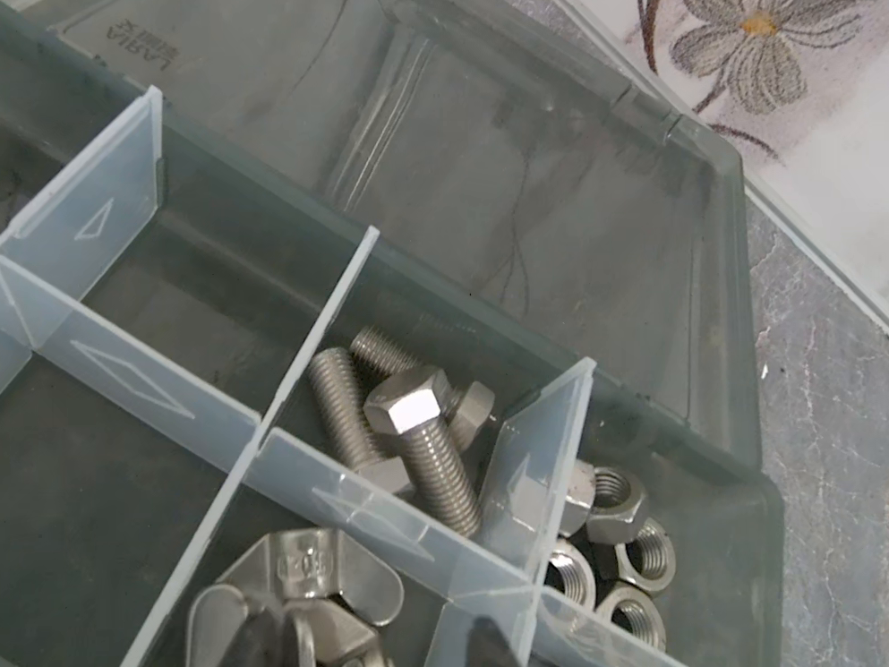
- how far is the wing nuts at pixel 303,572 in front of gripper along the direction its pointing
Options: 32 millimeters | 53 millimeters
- 53 millimeters
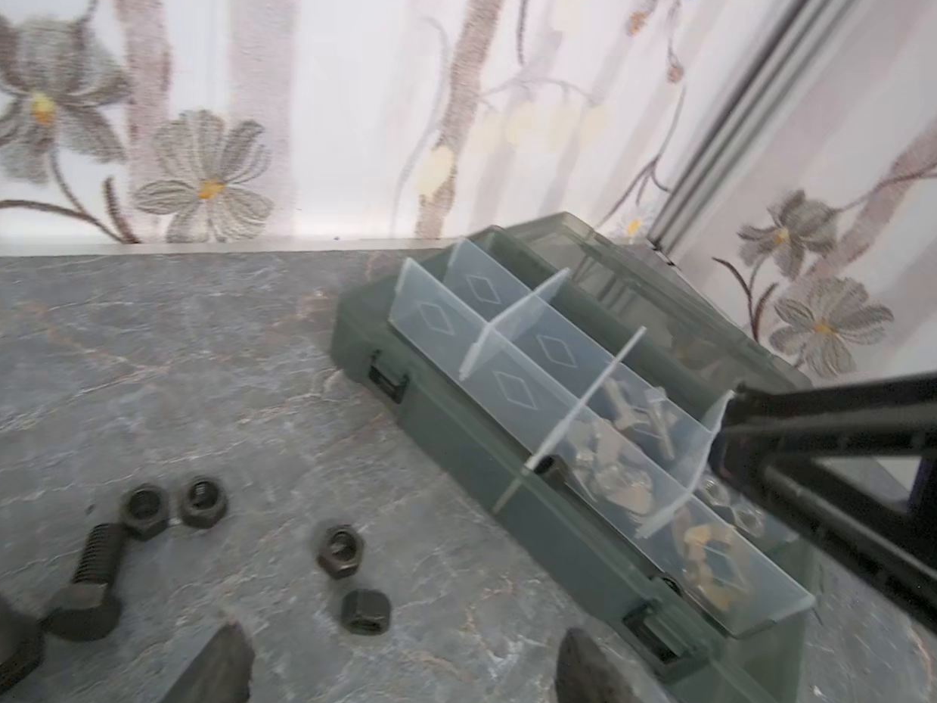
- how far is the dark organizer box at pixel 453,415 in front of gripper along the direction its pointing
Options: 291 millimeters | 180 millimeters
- 180 millimeters
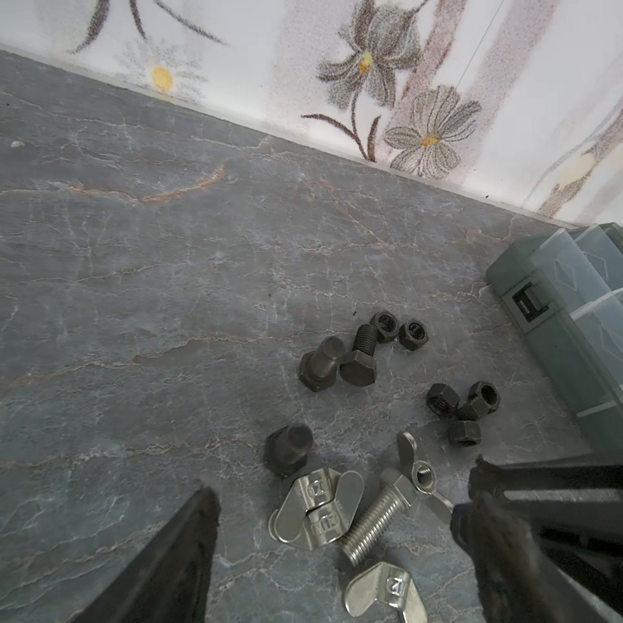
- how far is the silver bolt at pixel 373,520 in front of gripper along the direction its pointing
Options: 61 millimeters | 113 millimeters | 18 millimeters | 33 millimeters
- 61 millimeters
